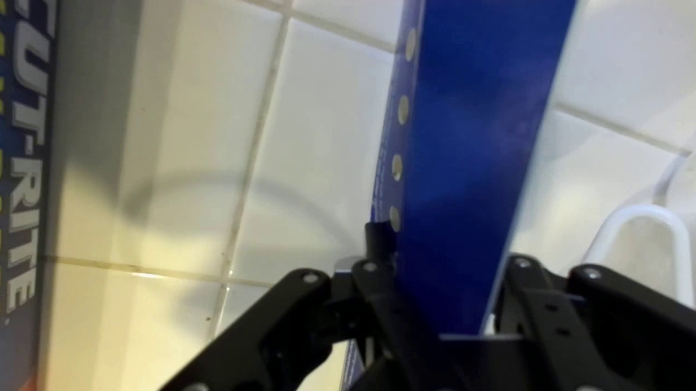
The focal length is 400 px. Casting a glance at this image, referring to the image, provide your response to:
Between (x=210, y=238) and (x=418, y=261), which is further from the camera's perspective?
(x=210, y=238)

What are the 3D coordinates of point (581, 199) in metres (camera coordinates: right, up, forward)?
(0.119, -0.002, 0.206)

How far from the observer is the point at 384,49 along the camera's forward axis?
0.496 ft

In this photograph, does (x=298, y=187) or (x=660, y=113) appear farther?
(x=660, y=113)

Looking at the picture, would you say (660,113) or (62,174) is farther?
(660,113)

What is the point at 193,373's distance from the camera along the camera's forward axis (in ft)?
0.275

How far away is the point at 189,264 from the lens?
0.170m

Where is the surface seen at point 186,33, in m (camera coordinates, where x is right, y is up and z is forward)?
(-0.053, 0.053, 0.134)

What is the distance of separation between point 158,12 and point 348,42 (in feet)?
0.206

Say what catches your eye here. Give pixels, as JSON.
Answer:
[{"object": "slim dark-blue box", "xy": [474, 151]}]

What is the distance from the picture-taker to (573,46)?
0.556ft

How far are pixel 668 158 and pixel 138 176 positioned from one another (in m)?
0.248

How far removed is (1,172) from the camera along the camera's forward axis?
0.107m

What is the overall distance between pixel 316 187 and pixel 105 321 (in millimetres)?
106

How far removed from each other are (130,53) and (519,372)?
14.4cm

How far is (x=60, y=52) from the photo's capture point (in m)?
0.128

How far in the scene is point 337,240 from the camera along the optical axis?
0.183 m

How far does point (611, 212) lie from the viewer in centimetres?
21.2
